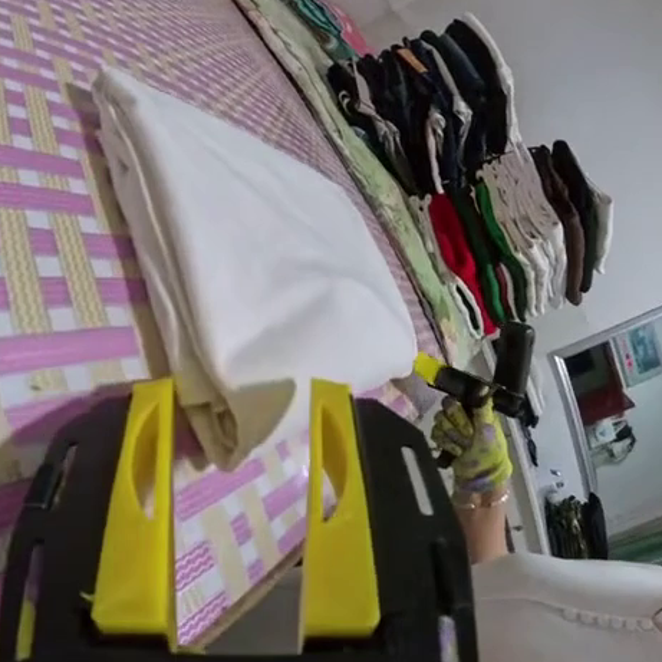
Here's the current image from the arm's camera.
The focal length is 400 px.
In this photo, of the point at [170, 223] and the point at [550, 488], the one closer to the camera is the point at [170, 223].
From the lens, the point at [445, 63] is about 90 cm away.
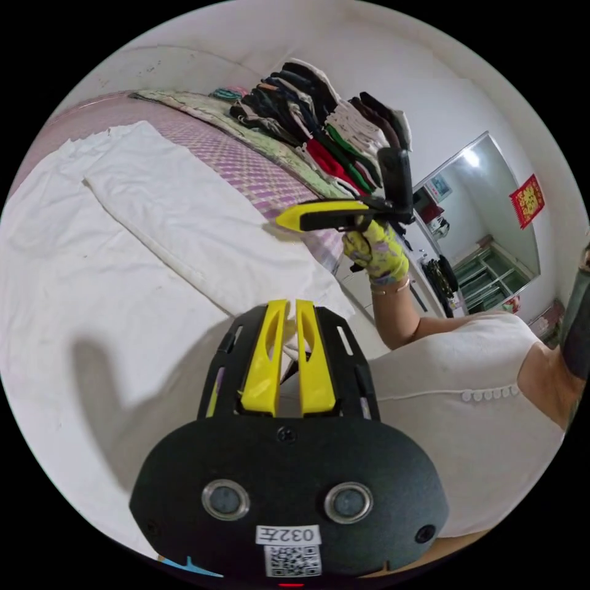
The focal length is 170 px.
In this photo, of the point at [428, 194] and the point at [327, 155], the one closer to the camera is the point at [327, 155].
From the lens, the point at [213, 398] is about 6 cm away.
